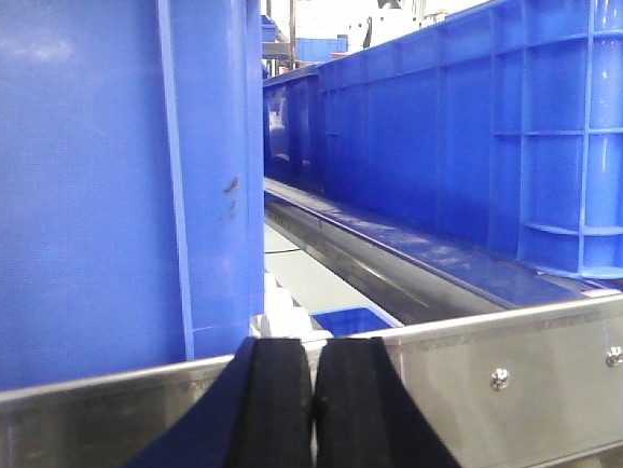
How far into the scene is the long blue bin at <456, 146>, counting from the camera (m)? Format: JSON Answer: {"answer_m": 0.386}
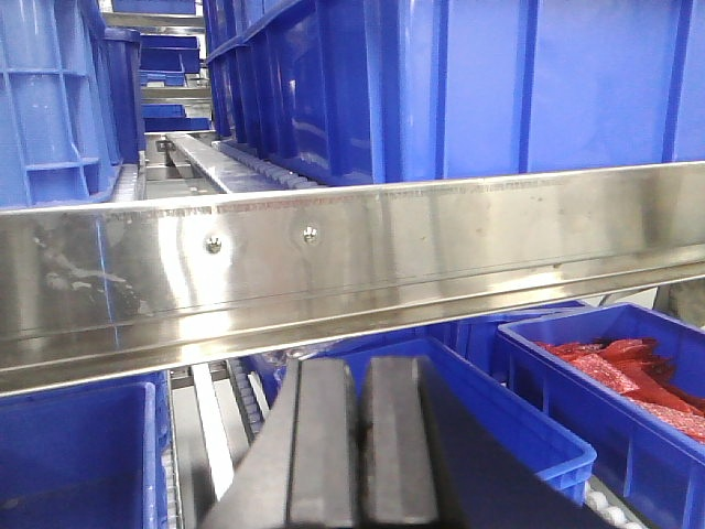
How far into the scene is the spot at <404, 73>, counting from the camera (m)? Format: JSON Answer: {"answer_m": 0.350}
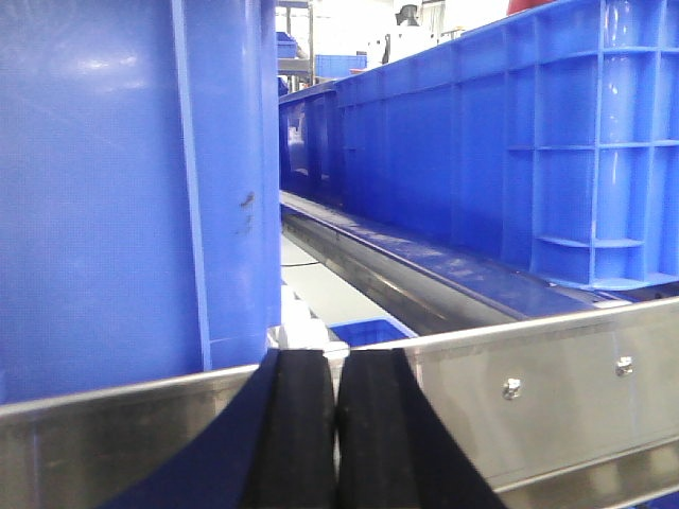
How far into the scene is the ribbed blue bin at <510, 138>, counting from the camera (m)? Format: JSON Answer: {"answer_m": 0.343}
